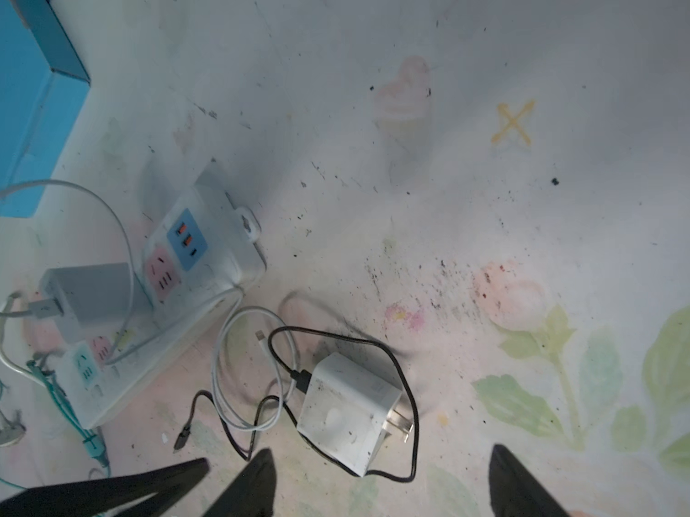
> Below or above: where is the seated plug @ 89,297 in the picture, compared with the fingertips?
above
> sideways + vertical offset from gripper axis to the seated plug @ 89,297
216 millimeters left, 24 millimeters down
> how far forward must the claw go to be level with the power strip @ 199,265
around 152 millimeters
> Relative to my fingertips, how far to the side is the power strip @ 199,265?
136 millimeters left
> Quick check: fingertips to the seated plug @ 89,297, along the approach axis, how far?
around 138 millimeters
